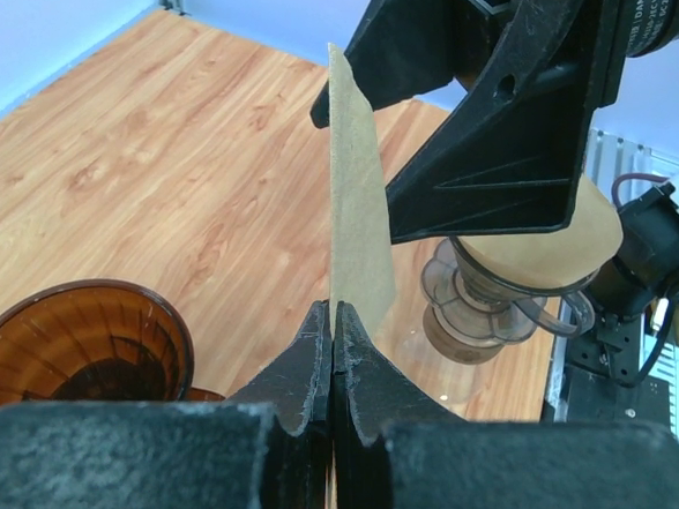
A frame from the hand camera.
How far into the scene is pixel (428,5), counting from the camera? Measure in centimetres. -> 23.5 cm.
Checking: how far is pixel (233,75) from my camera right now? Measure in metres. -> 0.724 m.
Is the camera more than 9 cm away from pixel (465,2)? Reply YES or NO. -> YES.
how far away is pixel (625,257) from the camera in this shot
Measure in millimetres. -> 468 mm.
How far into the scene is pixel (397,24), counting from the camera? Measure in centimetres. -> 23.7 cm.
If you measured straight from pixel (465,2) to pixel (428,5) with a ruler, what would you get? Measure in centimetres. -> 2.0 cm.
